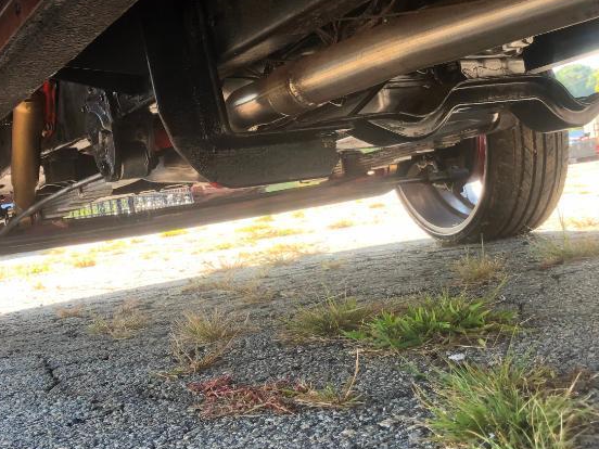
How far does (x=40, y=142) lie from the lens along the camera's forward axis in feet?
6.71

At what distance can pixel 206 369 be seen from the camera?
1677 mm

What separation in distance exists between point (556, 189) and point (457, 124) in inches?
51.3

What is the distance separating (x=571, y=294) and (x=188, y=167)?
1032 mm

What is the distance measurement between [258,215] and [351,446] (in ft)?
6.45

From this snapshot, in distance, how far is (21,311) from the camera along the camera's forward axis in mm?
3484

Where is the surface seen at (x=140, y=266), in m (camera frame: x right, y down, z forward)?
(-1.25, 0.33, 5.49)

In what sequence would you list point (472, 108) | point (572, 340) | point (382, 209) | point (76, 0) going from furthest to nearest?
point (382, 209), point (472, 108), point (572, 340), point (76, 0)

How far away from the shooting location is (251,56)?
130 cm

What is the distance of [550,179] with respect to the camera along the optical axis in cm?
323

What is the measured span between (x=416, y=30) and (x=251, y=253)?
433 cm

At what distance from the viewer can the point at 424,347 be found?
5.21ft

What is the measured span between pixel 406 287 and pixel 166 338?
0.81 meters

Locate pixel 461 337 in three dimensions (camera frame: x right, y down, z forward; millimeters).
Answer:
(348, 242, 1625)

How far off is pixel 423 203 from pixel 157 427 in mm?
2637

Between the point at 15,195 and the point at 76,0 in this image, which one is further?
the point at 15,195

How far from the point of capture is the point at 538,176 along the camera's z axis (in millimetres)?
3179

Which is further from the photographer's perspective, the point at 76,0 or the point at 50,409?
the point at 50,409

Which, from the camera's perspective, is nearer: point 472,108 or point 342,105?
point 342,105

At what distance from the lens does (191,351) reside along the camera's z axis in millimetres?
1890

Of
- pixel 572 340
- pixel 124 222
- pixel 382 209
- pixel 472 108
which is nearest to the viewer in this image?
pixel 572 340

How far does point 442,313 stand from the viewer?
65.6 inches

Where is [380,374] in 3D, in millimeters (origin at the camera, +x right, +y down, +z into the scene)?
(153, 289, 1443)
